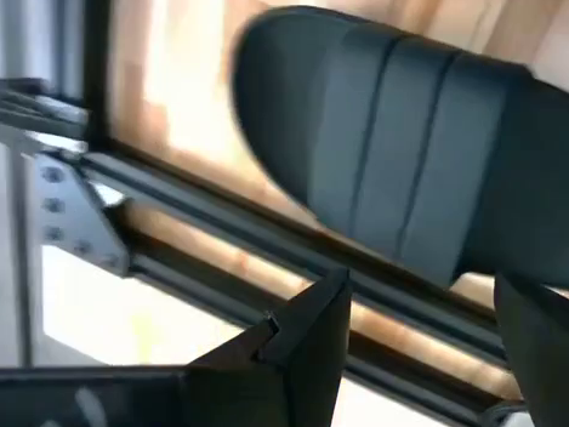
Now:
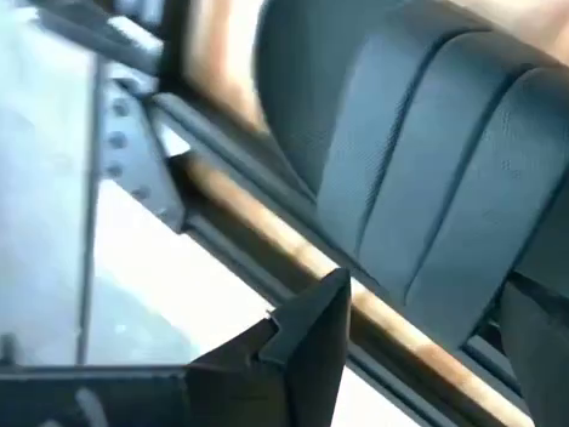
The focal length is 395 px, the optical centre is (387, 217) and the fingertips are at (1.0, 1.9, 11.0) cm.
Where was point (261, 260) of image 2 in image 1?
[214, 285]
